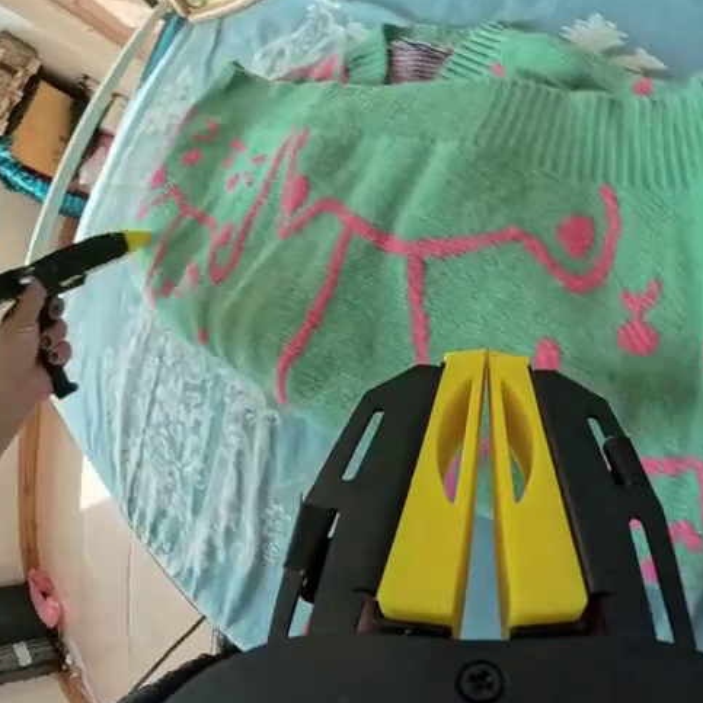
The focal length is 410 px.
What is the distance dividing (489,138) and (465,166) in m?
0.025

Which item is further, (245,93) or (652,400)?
(245,93)

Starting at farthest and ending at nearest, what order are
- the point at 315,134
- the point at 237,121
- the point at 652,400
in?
1. the point at 237,121
2. the point at 315,134
3. the point at 652,400

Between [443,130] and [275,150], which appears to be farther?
[275,150]

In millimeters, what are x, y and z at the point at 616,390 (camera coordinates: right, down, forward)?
(125, 19, 164)

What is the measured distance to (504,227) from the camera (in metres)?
0.215

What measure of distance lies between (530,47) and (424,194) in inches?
5.39

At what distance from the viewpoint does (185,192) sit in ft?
1.300

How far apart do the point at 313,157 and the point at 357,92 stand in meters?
0.068

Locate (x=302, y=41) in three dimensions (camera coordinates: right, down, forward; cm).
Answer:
(-9.0, -38.3, 44.1)

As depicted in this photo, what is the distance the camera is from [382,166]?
271 millimetres

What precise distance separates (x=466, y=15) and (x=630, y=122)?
22.5 cm

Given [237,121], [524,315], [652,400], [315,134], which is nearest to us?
[652,400]

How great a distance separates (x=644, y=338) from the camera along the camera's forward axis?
160mm

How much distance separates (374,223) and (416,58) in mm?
176

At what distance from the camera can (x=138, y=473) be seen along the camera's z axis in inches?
18.57

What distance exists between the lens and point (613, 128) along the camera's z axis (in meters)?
0.187

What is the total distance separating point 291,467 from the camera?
0.317m

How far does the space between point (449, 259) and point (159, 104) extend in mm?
741

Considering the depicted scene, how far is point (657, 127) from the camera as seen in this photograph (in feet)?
0.551

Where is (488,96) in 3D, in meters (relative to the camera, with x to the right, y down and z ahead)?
(0.079, -0.171, 0.230)

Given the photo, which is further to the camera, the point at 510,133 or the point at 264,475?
the point at 264,475

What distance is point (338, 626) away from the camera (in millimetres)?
57
